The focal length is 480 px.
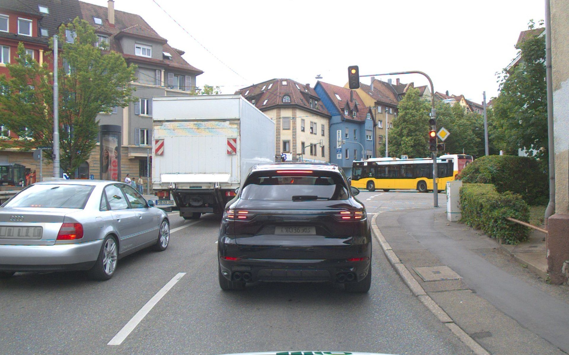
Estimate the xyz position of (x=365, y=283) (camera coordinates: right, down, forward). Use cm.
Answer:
(94, 128, 589)

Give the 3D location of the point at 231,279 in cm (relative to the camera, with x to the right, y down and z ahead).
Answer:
(-68, 116, 558)

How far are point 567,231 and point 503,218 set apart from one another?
2.46 meters

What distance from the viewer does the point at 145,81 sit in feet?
177

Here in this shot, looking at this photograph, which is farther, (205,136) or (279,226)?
(205,136)

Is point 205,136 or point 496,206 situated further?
point 205,136

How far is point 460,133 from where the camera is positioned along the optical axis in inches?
2745

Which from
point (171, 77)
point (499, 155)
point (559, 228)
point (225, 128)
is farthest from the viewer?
point (171, 77)

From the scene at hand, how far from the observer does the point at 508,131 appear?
17.4 m

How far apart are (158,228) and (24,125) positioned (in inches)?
959

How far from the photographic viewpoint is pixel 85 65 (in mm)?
27110

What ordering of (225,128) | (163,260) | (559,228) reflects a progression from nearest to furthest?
(559,228)
(163,260)
(225,128)

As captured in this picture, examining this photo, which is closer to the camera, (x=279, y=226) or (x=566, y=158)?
(x=279, y=226)

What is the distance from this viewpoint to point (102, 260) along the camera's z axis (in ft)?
21.5

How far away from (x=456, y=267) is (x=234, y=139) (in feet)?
24.5

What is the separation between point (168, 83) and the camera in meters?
56.2

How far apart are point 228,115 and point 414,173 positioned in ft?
104

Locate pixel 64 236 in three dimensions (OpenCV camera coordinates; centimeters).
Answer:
(-287, 76, 613)

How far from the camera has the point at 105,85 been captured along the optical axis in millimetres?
28748

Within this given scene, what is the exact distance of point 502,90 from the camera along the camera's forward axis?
16.4 m

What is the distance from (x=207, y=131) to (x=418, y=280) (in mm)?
8065

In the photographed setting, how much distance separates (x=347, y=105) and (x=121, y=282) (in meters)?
74.6

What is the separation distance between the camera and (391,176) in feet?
145
